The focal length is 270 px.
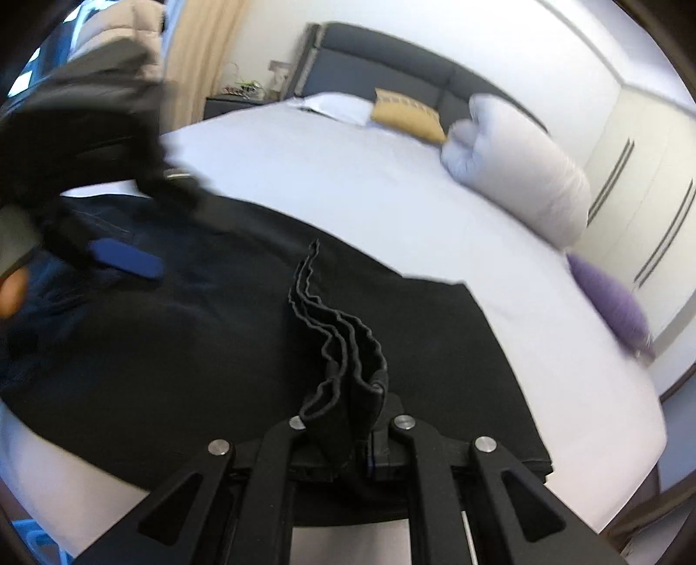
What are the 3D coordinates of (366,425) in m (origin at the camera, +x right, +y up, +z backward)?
(0.005, -0.039, -0.078)

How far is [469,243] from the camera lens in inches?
18.43

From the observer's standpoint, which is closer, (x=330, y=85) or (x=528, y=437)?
(x=528, y=437)

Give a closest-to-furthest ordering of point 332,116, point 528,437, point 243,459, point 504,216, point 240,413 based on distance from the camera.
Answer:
point 243,459 → point 240,413 → point 528,437 → point 504,216 → point 332,116

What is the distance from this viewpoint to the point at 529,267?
523 millimetres

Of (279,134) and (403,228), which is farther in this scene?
(279,134)

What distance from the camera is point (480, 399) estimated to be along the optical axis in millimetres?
183

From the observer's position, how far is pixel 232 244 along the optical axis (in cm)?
21.1

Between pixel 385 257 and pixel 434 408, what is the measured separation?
0.678ft

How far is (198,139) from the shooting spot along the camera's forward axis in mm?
439

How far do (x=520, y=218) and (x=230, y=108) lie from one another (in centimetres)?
177.2

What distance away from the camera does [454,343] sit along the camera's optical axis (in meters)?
0.218

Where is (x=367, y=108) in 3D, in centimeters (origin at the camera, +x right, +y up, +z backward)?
(9.5, 104.0, -117.0)

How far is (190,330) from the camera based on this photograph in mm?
144

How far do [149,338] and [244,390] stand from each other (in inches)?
2.76

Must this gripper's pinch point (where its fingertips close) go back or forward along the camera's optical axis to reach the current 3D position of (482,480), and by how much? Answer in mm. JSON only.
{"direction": "back", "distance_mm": 77}

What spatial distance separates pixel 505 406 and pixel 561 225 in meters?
0.957

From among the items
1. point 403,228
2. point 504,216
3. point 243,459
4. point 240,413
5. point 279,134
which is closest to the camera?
point 243,459

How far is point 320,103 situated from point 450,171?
2.591 feet

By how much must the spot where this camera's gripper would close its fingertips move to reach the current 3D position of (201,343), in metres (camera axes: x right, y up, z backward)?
(-0.090, 0.011, -0.012)

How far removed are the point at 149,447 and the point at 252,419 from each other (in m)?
0.062

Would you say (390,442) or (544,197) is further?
(544,197)

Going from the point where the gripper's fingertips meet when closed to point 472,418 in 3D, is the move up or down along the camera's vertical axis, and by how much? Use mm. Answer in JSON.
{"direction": "down", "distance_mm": 50}

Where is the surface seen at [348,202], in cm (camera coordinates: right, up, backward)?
(-0.2, 15.6, -40.5)

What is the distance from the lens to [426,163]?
891mm

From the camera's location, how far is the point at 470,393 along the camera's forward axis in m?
0.185

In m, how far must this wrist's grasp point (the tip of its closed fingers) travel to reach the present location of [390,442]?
0.056
